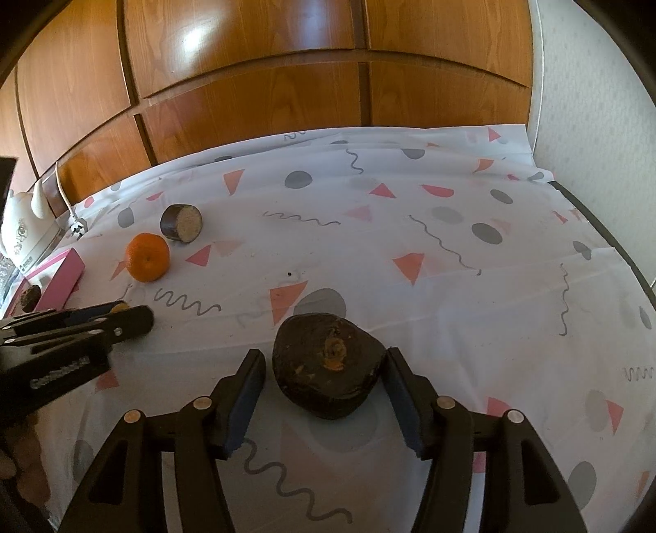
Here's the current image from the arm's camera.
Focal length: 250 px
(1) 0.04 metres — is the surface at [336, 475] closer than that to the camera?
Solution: no
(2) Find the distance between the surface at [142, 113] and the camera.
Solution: about 0.275 metres
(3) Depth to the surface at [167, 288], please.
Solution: about 0.172 metres
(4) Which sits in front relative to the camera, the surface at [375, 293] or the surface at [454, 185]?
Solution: the surface at [375, 293]
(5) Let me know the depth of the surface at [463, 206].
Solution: about 0.216 metres
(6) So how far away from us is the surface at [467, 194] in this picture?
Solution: about 0.231 metres
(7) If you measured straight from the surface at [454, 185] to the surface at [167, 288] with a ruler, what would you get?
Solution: about 0.305 metres
